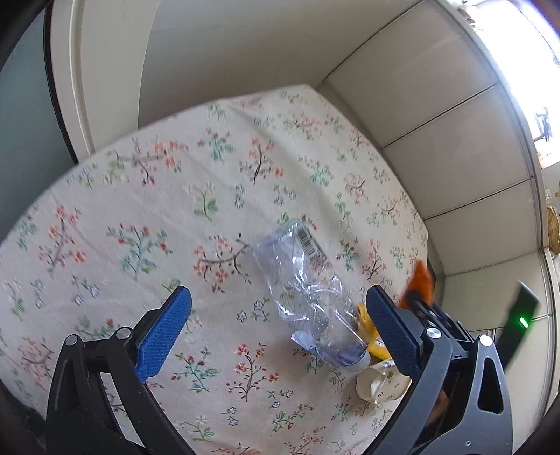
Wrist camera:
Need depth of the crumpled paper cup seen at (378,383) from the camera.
From the viewpoint of this photo, the crumpled paper cup seen at (378,383) is 7.7 inches away.
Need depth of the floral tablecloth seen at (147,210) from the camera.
From the viewpoint of this photo, the floral tablecloth seen at (147,210) is 6.1 inches away.
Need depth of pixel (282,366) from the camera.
From the viewpoint of this photo, pixel (282,366) is 7.1 inches away.
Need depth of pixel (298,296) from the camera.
From the viewpoint of this photo, pixel (298,296) is 7.7 inches away.
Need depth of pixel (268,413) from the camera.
From the viewpoint of this photo, pixel (268,413) is 6.1 inches away.
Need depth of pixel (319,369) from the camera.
From the viewpoint of this photo, pixel (319,369) is 7.9 inches away.
